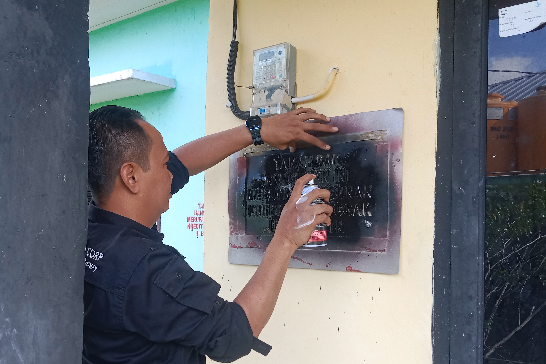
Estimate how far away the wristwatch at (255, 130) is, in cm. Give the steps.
Opposite edges: (253, 115), (255, 145)
Physical size ≈ 7.9 cm
Apparent size = √((255 − 253)² + (145 − 115)²) = 30 px
Focal length ≈ 590 px
Distance from the camera = focal length × physical size / apparent size = 590 × 7.9 / 30 = 155.4 cm
